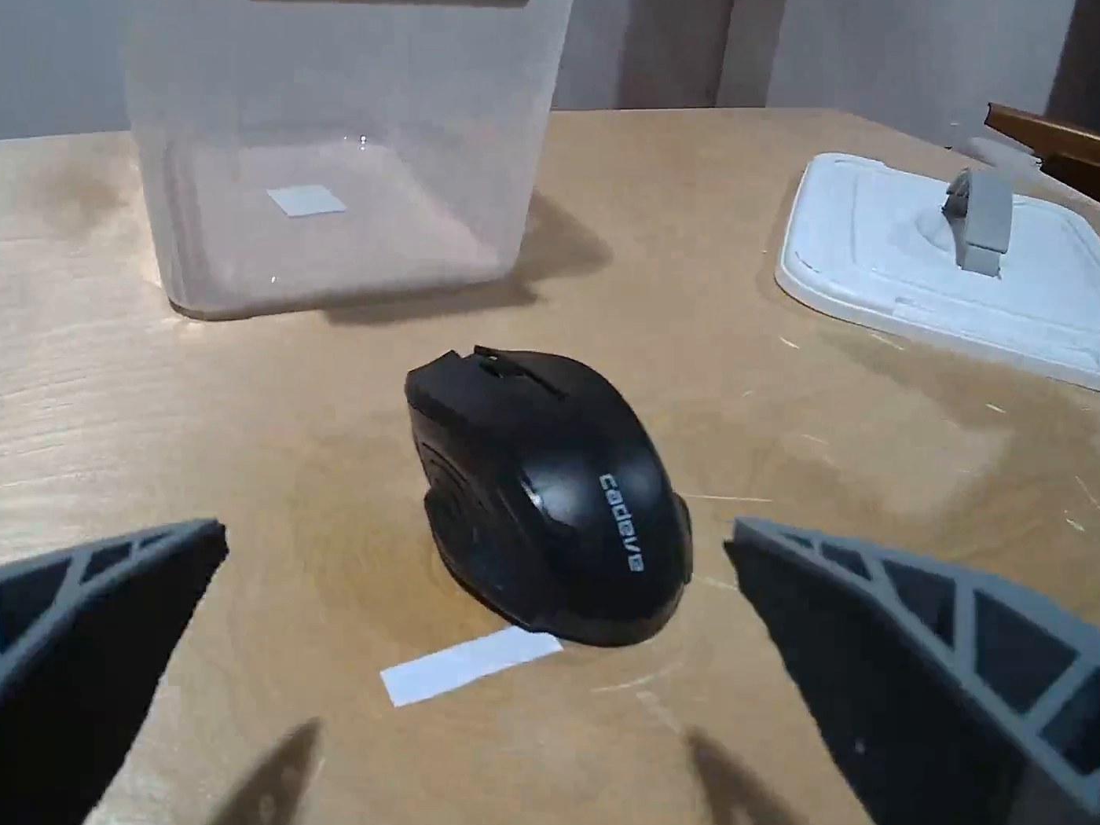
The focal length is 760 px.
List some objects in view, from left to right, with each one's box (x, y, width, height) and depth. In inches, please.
1. white tape strip: [381, 627, 180, 80], 7.0 in
2. black computer mouse: [405, 347, 286, 299], 7.5 in

